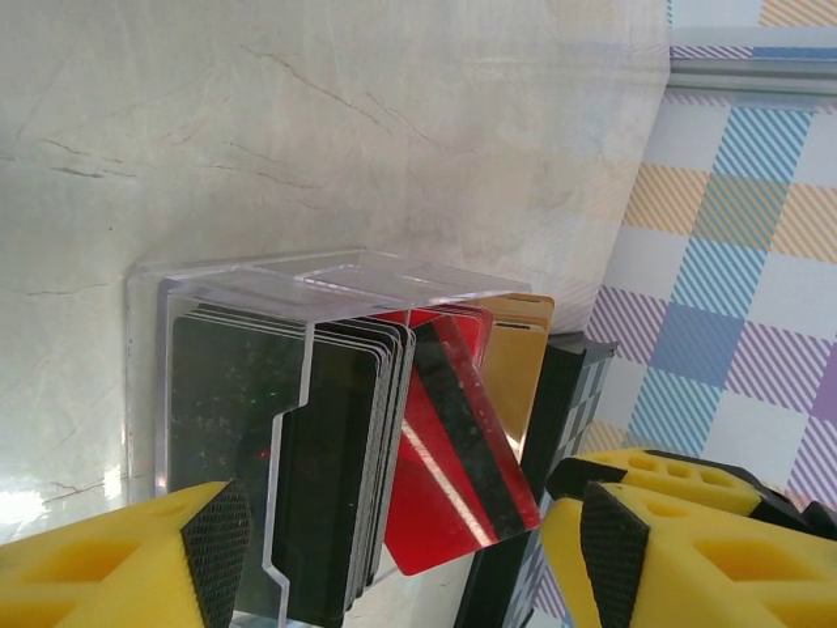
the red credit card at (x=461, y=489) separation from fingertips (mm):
81
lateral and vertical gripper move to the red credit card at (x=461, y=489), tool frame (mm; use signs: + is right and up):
(16, -53)
